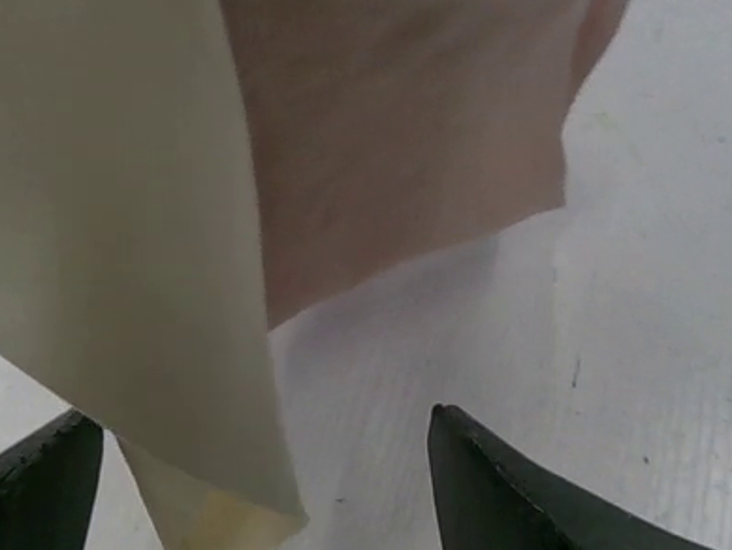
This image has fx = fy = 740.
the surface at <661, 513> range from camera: 211 mm
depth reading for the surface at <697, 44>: 271 mm
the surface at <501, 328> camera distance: 237 mm
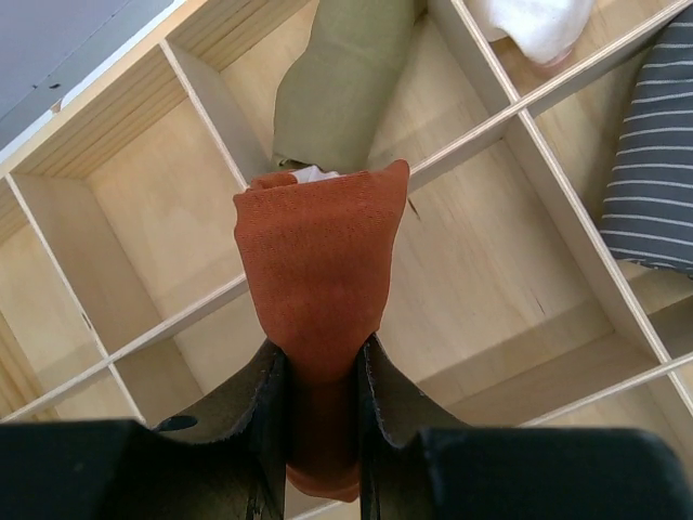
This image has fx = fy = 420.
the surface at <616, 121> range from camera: 184 mm
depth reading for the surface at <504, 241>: 201 mm
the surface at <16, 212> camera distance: 244 mm
